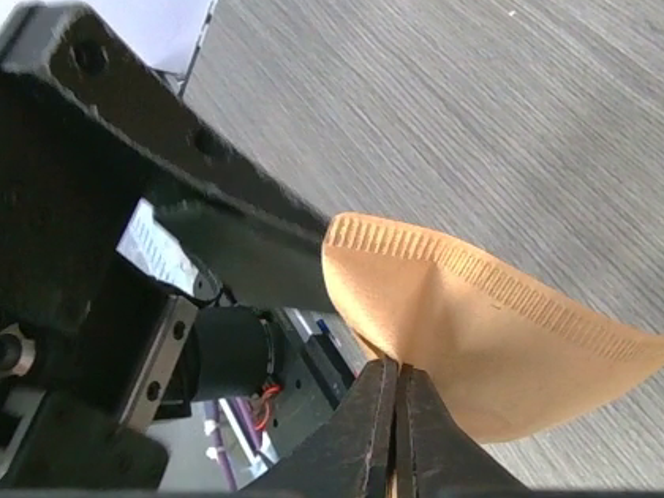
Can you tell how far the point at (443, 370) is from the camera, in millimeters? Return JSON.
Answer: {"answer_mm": 143}
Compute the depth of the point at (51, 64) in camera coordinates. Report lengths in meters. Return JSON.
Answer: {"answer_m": 0.147}
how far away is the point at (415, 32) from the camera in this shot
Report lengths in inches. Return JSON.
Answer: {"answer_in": 15.2}
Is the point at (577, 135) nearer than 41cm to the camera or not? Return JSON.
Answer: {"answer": true}
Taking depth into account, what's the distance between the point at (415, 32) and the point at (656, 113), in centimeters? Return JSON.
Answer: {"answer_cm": 15.7}
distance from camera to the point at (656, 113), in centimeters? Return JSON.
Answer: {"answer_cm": 27.2}
